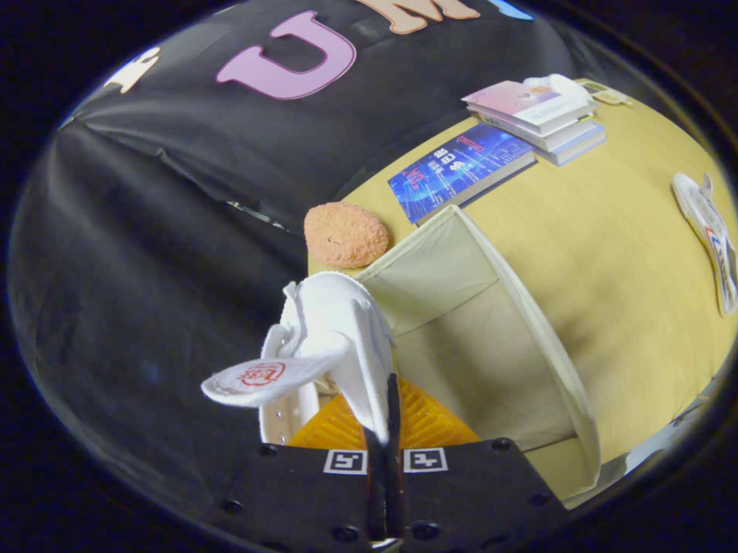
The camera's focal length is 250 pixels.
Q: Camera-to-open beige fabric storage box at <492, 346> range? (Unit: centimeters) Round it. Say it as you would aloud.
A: Twenty-seven centimetres.
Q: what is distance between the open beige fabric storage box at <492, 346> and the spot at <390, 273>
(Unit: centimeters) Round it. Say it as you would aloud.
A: Seventeen centimetres.
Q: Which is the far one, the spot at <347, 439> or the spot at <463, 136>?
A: The spot at <463, 136>.
